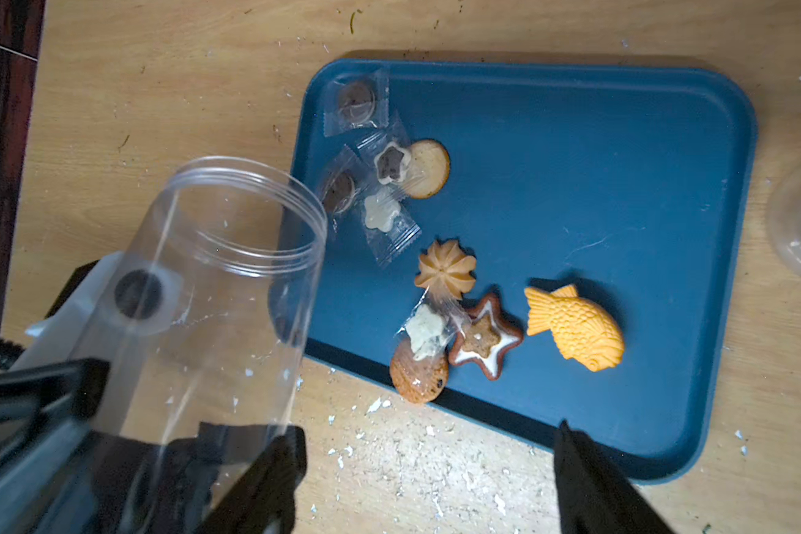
If someone accidentally deleted half the image and the part of the blue tray at [593, 191] survived, which half went, right or left? Left
Suppose a sheet of paper hides the photo's right half. Would most of the yellow fish be hidden? Yes
